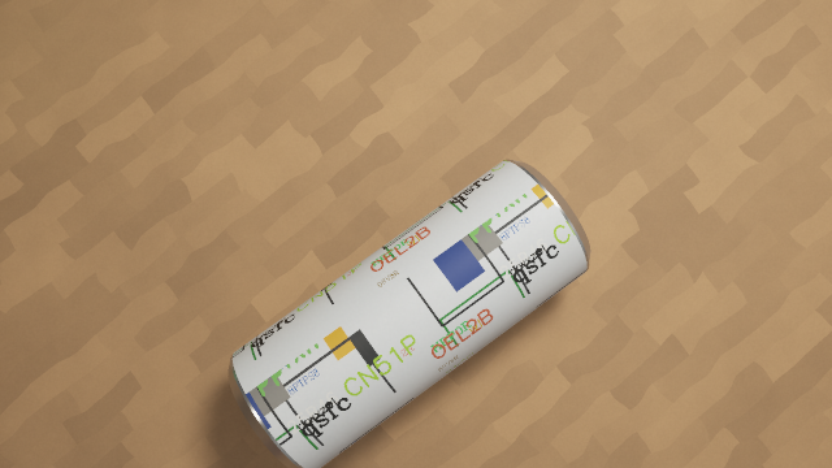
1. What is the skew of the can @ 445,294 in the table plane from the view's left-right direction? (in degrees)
36 degrees
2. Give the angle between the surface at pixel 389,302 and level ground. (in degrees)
14 degrees
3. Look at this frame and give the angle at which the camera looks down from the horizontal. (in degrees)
82 degrees
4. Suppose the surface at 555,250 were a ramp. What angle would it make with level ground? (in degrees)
29 degrees
